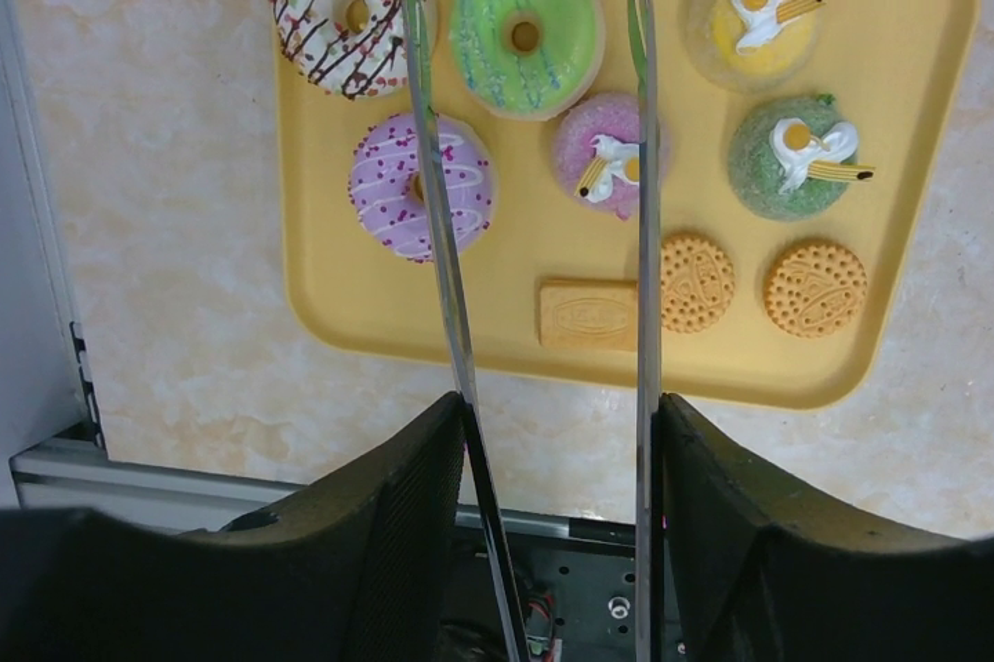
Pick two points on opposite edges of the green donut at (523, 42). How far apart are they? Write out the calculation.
Real size ~ 6.2 cm
Opposite edges: (454, 59), (601, 59)
Apparent size = 601 - 454 = 147 px
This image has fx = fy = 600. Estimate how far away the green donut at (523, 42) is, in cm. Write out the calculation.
Depth = focal length * real size / apparent size = 600 * 6.2 / 147 = 25.3 cm
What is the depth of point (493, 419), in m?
0.344
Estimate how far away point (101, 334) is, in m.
0.348
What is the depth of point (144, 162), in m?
0.312
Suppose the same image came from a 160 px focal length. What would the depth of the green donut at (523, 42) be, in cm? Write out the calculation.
Depth = focal length * real size / apparent size = 160 * 6.2 / 147 = 6.7 cm
